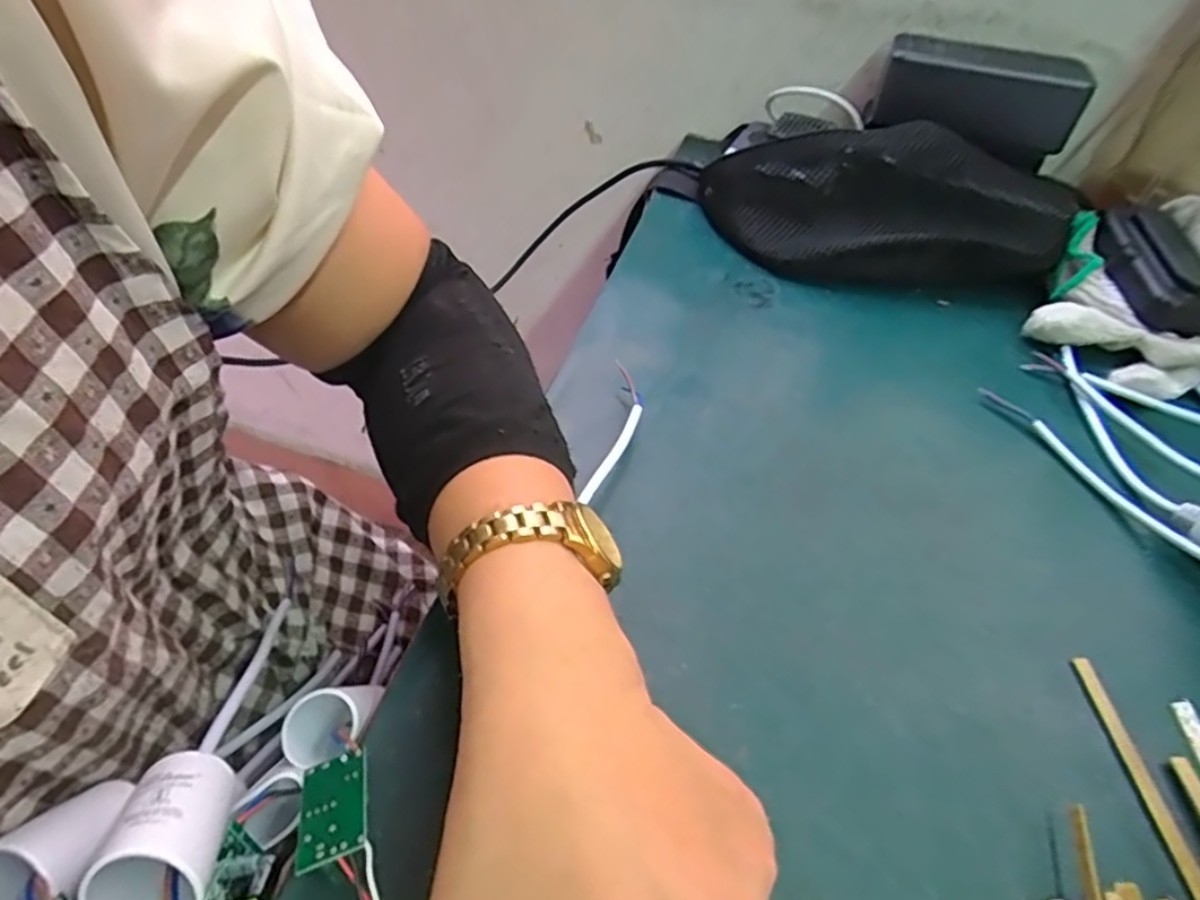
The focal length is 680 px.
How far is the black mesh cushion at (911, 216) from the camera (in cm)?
45.6
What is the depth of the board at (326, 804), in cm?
20.8
